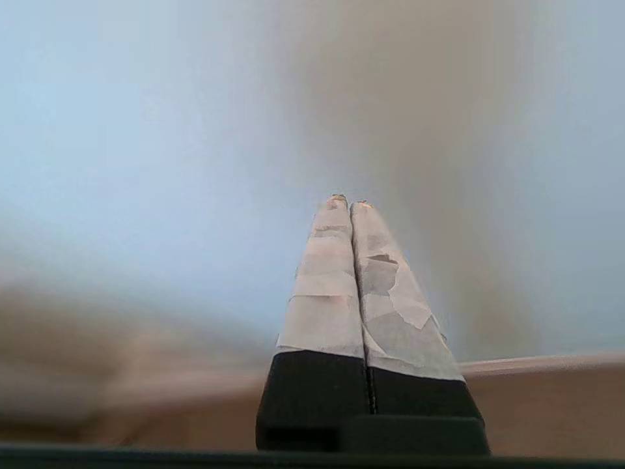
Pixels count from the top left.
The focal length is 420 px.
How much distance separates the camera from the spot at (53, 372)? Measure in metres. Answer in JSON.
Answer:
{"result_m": 0.847}
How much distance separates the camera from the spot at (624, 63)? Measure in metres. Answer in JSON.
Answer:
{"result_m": 0.305}
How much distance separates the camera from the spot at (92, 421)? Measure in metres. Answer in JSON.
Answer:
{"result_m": 1.110}
